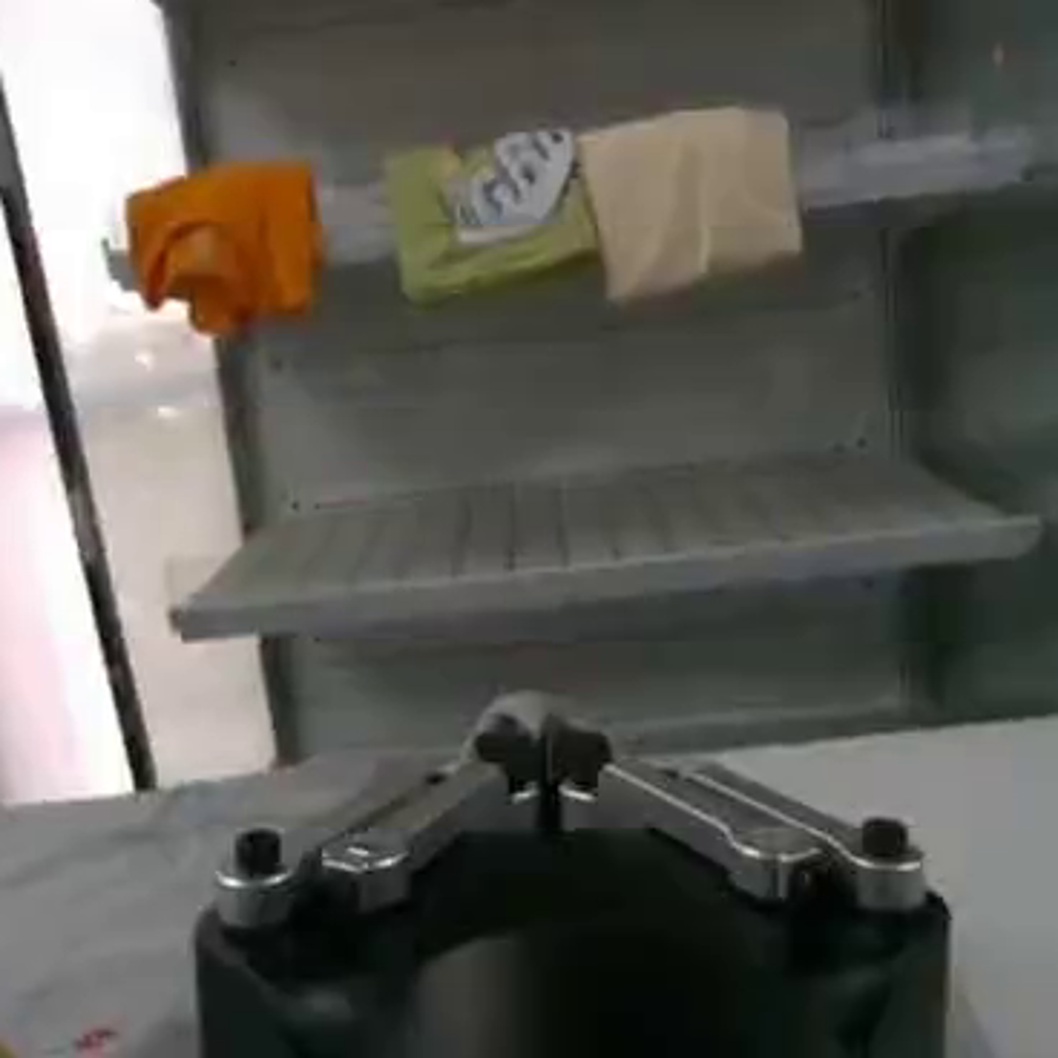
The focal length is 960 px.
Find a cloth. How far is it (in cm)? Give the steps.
Location: (688, 173)
Edge pixels: (596, 219), (793, 177)
Apparent span = √((793 - 596)² + (219 - 177)²) = 201 px
Physical span ≈ 18.8 cm
Depth = focal length · physical span / apparent span = 960 · 18.8 / 201 = 89.8 cm
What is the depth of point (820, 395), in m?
1.29
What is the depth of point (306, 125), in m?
1.27
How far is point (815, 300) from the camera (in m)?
1.26
